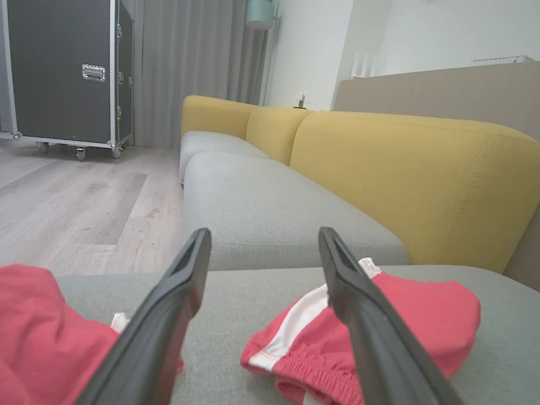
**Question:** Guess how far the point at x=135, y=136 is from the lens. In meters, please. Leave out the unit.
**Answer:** 3.22

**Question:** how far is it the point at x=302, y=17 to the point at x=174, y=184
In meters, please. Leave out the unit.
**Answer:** 1.78

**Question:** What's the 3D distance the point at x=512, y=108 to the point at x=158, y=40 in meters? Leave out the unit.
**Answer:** 3.26

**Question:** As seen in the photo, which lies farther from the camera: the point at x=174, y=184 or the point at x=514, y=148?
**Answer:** point at x=174, y=184

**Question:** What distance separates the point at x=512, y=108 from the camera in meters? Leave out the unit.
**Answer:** 0.86

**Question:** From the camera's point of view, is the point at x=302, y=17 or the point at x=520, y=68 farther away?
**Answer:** point at x=302, y=17

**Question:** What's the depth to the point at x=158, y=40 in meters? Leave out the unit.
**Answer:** 3.00

